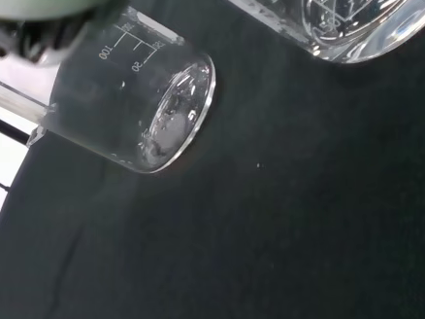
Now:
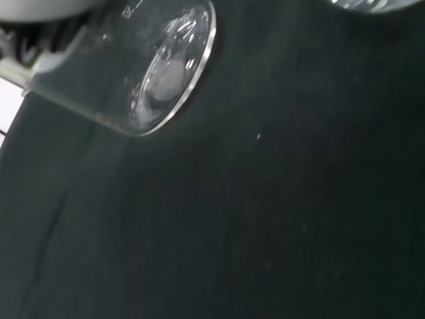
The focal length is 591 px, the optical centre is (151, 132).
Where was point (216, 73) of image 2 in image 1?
[218, 117]
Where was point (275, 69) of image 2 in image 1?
[269, 111]
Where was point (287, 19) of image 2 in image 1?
[278, 70]
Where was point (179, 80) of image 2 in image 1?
[183, 126]
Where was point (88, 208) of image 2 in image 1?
[102, 240]
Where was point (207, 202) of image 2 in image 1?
[215, 223]
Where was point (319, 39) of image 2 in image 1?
[305, 85]
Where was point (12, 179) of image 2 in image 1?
[20, 222]
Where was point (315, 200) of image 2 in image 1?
[307, 212]
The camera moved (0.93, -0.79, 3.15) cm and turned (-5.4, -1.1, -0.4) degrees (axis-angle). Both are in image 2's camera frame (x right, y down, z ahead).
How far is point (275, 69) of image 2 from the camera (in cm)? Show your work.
Same point in image 1: (269, 111)
Lens distortion: small
Without the rotation = (269, 111) rotated by (5.4, 1.1, 0.4) degrees = (282, 56)
Disparity in y = 56 - 69 = -13 px
Pixels from centre = 56 - 132 = -76 px
Depth = (focal length · move down - pixels from centre · move ahead) / disparity = (591 · (-0.79) - (-76) · 3.15) / (-13) = (-466.89 - (-239.4)) / (-13) = -227.49 / (-13) = 17.5 cm
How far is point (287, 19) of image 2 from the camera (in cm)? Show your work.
Same point in image 1: (278, 70)
Lens distortion: small
Without the rotation = (278, 70) rotated by (5.4, 1.1, 0.4) degrees = (292, 14)
Disparity in x = 292 - 287 = 5 px, too small to triangulate
Depth ≈ 17.4 cm
